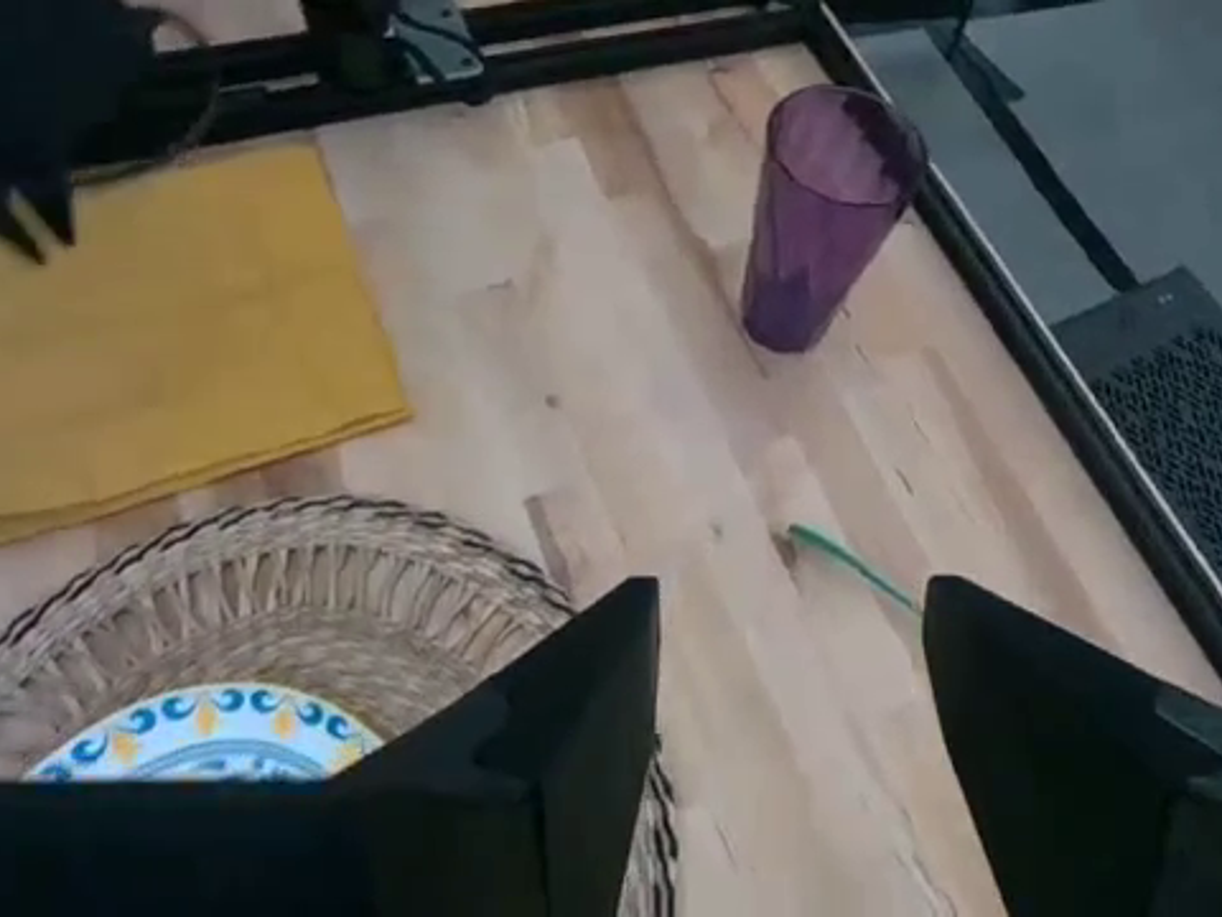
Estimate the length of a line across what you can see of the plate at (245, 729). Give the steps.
Actual span ≈ 12.8 cm
Opposite edges: (82, 732), (367, 730)
Apparent span = sqrt((367 - 82)^2 + (732 - 730)^2) = 285 px
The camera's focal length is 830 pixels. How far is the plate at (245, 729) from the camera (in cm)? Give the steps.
Distance from the camera = focal length * actual span / apparent span = 830 * 12.8 / 285 = 37.3 cm
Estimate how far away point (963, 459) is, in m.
0.55
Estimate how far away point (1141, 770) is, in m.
0.06
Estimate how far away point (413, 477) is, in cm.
48.7
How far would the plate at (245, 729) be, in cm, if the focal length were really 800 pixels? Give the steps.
Distance from the camera = focal length * actual span / apparent span = 800 * 12.8 / 285 = 35.9 cm
